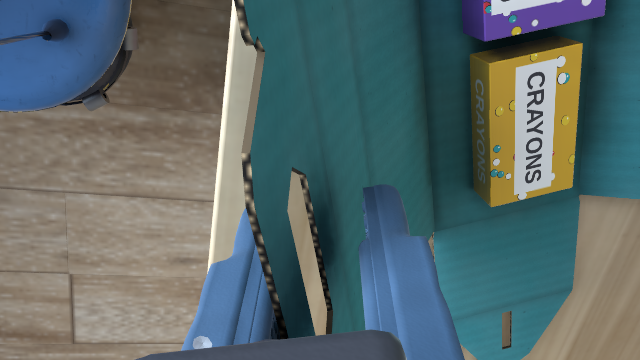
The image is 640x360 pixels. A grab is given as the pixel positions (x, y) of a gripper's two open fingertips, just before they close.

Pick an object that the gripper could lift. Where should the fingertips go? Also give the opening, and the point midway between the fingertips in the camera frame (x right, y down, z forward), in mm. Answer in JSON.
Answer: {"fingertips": [[440, 142], [589, 92]], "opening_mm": 81, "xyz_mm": [98, -32, 254]}

